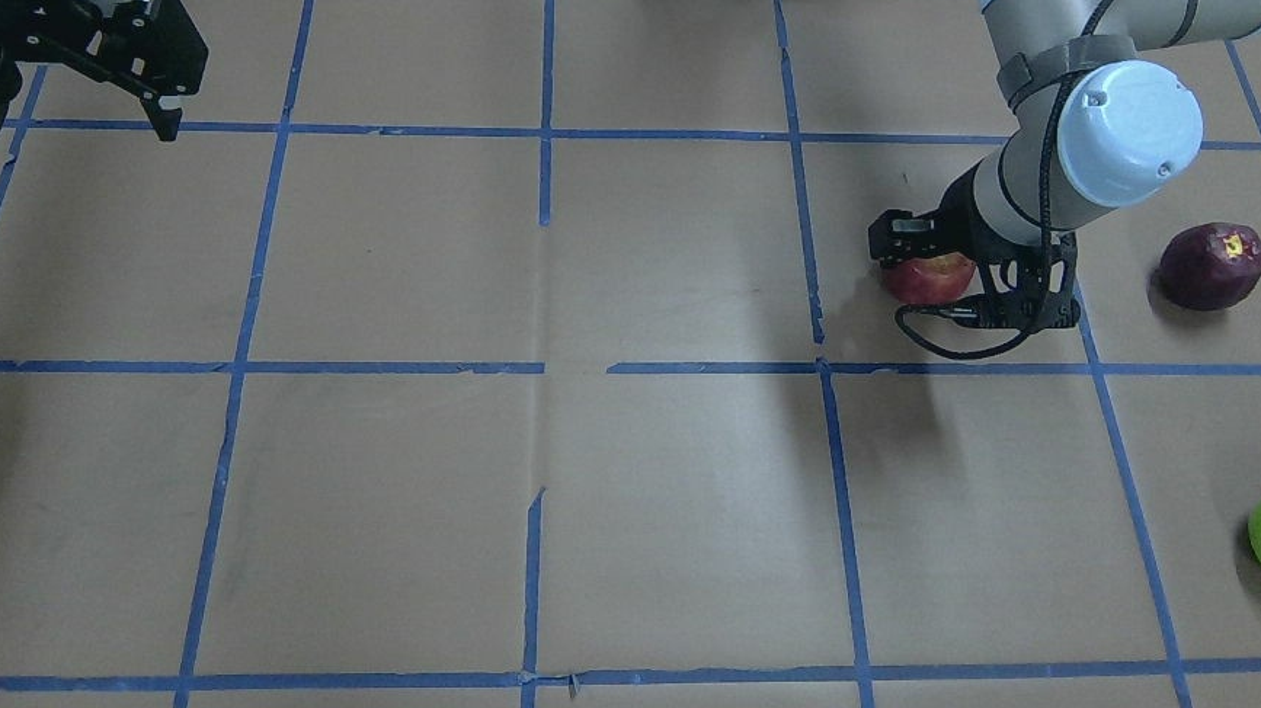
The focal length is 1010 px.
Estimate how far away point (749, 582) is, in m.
0.77
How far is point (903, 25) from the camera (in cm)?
105.4
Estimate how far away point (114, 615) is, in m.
0.74
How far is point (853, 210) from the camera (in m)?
0.94
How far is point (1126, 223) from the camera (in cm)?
95.1
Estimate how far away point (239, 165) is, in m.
0.94
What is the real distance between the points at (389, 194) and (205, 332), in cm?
19.8
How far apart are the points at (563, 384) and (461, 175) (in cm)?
22.7
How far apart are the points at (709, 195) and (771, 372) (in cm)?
18.0
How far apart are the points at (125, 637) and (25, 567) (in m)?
0.10
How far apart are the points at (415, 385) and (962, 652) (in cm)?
47.0
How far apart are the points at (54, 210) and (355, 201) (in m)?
0.26
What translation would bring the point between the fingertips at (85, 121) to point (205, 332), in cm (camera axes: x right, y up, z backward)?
-6.2, -14.9, -30.9
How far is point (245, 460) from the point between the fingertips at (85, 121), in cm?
35.3
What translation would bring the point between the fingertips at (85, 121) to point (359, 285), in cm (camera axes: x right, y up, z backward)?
6.1, -11.1, -33.7
